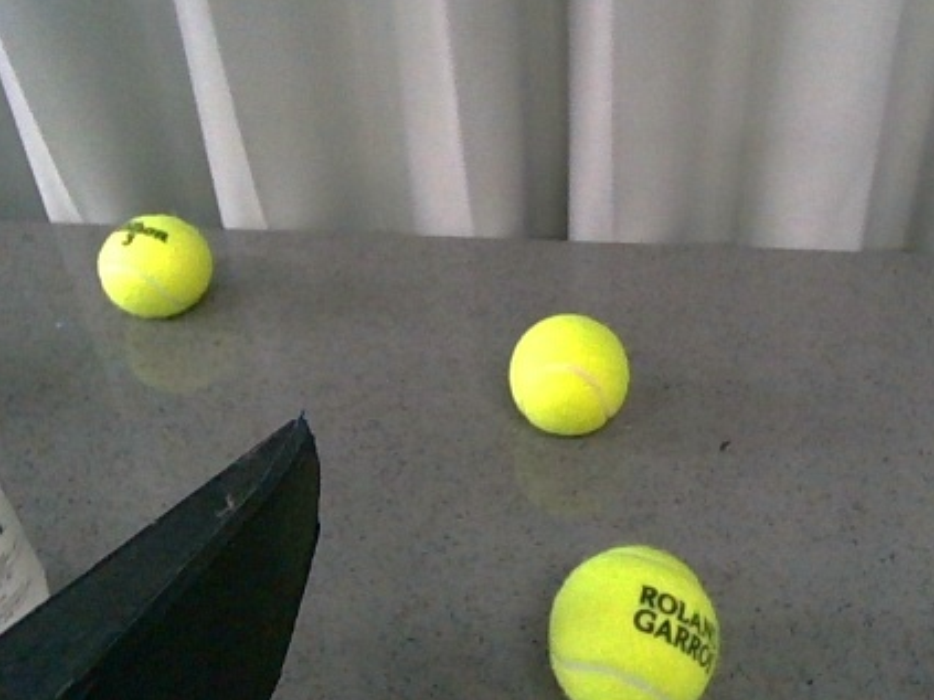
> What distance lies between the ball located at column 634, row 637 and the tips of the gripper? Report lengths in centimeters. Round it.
26 centimeters
